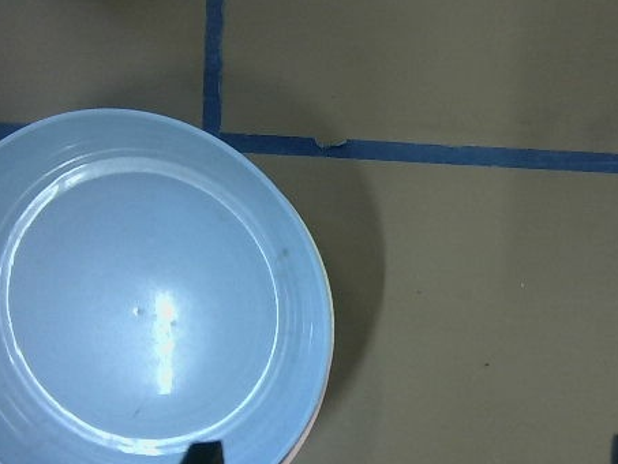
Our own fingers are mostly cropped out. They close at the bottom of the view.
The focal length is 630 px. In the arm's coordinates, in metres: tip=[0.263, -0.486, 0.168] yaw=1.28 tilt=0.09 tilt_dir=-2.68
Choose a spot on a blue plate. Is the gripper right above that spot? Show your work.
Blue plate: at (128, 295)
Where the gripper would land: (412, 317)
Gap right in the picture: about -0.150 m
Gap up in the picture: about 0.015 m
Picture right, in the arm's axes = (cos(yaw), sin(yaw)) = (cos(1.28), sin(1.28)) = (0.287, 0.958)
Picture up, in the arm's axes = (-sin(yaw), cos(yaw)) = (-0.958, 0.287)
Move = gap right * picture right + gap up * picture up = -0.150 * (0.287, 0.958) + 0.015 * (-0.958, 0.287) = (-0.057, -0.139) m
Goal = tip + move = (0.263, -0.486) + (-0.057, -0.139) = (0.206, -0.625) m
Length of the move = sqrt((-0.057)^2 + (-0.139)^2) = 0.150 m
Lined up (within 0.02 m)? 0.150 >= 0.02, so no
